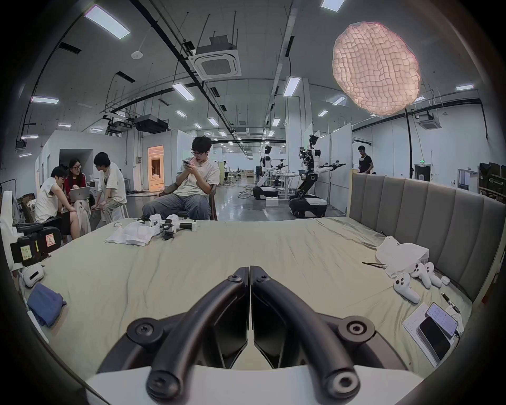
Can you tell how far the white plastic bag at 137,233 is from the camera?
Approx. 0.650 metres.
